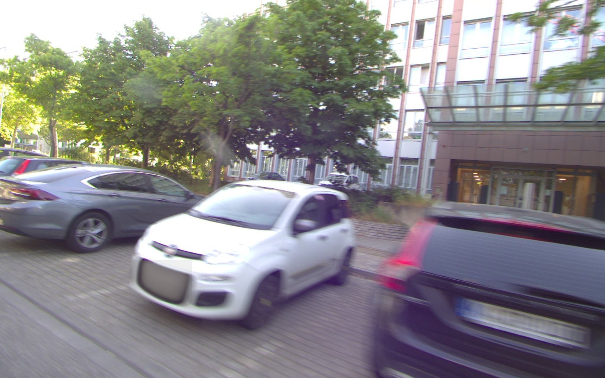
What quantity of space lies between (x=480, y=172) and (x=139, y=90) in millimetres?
21606

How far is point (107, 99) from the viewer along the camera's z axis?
1890 cm

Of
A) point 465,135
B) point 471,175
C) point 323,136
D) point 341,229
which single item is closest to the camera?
point 341,229

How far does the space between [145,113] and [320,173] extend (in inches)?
653

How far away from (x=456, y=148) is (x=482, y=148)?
128 centimetres

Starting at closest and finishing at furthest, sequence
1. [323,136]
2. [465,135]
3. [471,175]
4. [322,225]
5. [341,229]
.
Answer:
1. [322,225]
2. [341,229]
3. [323,136]
4. [465,135]
5. [471,175]

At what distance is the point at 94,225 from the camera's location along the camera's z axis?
5.82 meters

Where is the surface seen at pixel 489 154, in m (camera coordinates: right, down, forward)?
(9.88, -1.73, 18.08)

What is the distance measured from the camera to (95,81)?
20581 mm

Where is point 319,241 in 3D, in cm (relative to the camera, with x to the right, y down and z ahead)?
(23, 67, 444)

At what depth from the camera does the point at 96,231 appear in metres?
5.61

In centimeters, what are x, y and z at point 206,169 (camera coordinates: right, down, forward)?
(-954, -188, 3331)

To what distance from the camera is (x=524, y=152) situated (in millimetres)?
17289

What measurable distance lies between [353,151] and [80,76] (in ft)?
54.0

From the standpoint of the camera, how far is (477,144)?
18375 millimetres

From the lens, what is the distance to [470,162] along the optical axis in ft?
62.7

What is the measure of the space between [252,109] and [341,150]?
12.5ft

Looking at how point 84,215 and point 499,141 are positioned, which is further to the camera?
point 499,141

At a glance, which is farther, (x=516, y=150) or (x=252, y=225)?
(x=516, y=150)

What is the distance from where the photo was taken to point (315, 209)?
14.8 ft

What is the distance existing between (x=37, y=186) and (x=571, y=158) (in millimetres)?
20271

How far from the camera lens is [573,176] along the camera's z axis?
20.6 metres
